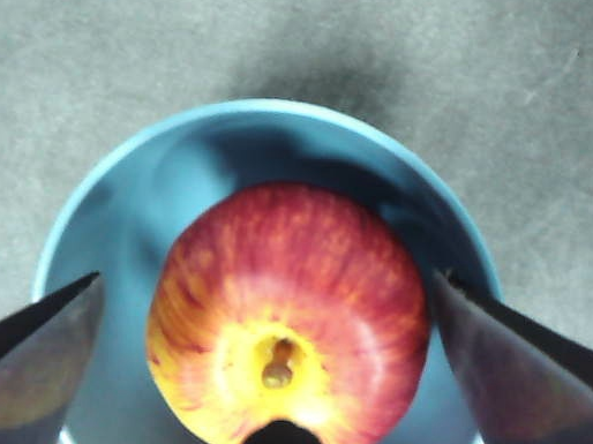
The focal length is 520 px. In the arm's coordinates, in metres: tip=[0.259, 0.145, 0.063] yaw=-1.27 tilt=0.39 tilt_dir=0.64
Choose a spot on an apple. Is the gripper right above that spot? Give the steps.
Apple: pixel (287, 318)
Spot straight below the gripper: (274, 285)
Gap right in the image ≈ 0.006 m
Gap up in the image ≈ -0.005 m
Image right, in the arm's axes = (cos(yaw), sin(yaw)) = (cos(-1.27), sin(-1.27)) = (0.296, -0.955)
Image up, in the arm's axes = (-sin(yaw), cos(yaw)) = (0.955, 0.296)
Move = gap right * image right + gap up * image up = 0.006 * (0.296, -0.955) + (-0.005) * (0.955, 0.296) = (-0.003, -0.007) m
New position = tip + move = (0.259, 0.145) + (-0.003, -0.007) = (0.256, 0.138) m
Distance to move = sqrt((-0.003)^2 + (-0.007)^2) = 0.008 m
Lined up (within 0.02 m)? 0.008 < 0.02, so yes
